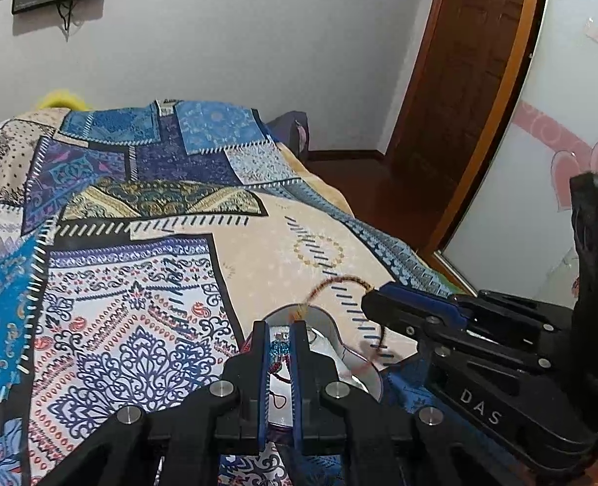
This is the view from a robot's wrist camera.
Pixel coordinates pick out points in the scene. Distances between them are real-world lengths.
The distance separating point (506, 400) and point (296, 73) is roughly 170.5 centimeters.
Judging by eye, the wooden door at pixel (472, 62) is 133.1 centimeters from the camera.
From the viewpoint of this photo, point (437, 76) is 157.9 centimeters away.
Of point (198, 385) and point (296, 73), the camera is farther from point (296, 73).
